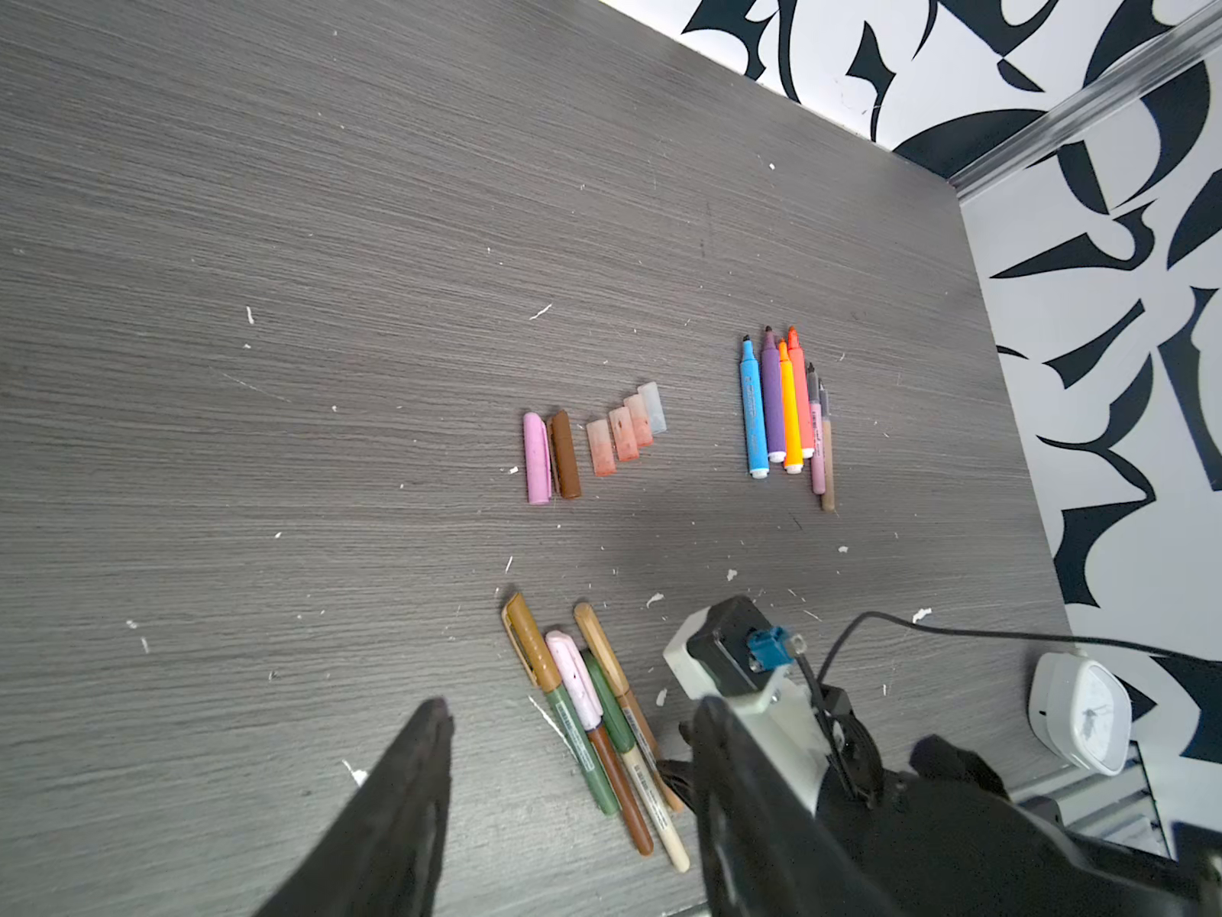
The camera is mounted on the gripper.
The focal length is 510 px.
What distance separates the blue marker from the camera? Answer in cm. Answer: 43.7
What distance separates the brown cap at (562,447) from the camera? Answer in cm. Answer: 35.5
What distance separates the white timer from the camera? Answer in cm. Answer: 50.1
